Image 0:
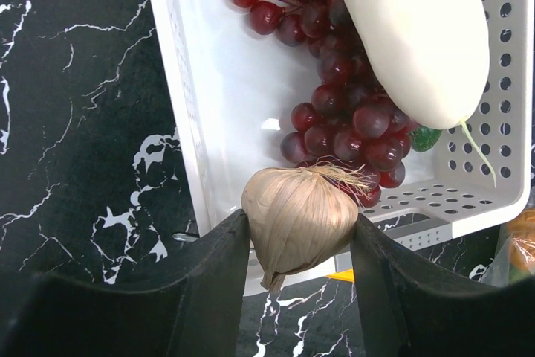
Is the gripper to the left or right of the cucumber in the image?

Left.

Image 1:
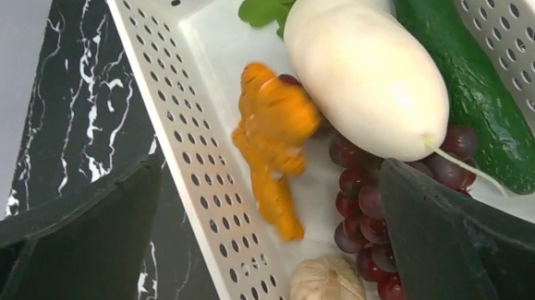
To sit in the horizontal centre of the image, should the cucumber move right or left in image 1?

Left.

